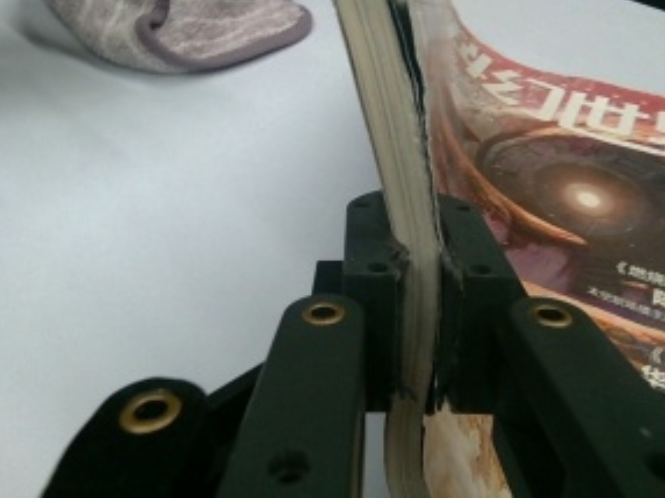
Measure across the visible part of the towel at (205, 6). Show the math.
True size ≈ 14.3 cm
Endpoints: (49, 6), (298, 6)
Size in the image = 298 - 49 = 249 px
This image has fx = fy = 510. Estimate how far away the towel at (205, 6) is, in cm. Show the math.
Distance = focal length · true size / size in the image = 510 · 14.3 / 249 = 29.3 cm
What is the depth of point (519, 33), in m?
0.343
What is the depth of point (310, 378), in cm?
6.1
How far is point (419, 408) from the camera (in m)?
0.087
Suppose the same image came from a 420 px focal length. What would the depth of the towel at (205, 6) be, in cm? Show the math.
Distance = focal length · true size / size in the image = 420 · 14.3 / 249 = 24.1 cm
